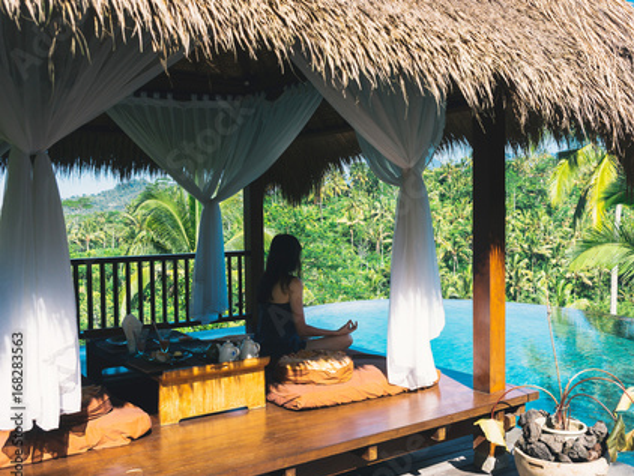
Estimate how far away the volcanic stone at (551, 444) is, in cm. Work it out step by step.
Edges: (540, 440), (563, 440)
Real size ≈ 10.3 cm
Size in the image = 563 − 540 = 23 px
Focal length ≈ 650 px
Depth = focal length × real size ÷ size in the image = 650 × 10.3 ÷ 23 = 291.1 cm
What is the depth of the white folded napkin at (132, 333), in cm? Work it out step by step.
Edges: (128, 313), (138, 351)
Real size ≈ 21.9 cm
Size in the image = √((138 − 128)² + (351 − 313)²) = 39 px
Depth = focal length × real size ÷ size in the image = 650 × 21.9 ÷ 39 = 365.0 cm
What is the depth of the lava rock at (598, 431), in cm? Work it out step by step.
Edges: (589, 426), (605, 439)
Real size ≈ 9.6 cm
Size in the image = √((605 − 589)² + (439 − 426)²) = 21 px
Depth = focal length × real size ÷ size in the image = 650 × 9.6 ÷ 21 = 297.1 cm
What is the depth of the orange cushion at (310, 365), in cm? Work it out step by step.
Edges: (276, 366), (354, 368)
Real size ≈ 38.9 cm
Size in the image = √((354 − 276)² + (368 − 366)²) = 78 px
Depth = focal length × real size ÷ size in the image = 650 × 38.9 ÷ 78 = 324.2 cm
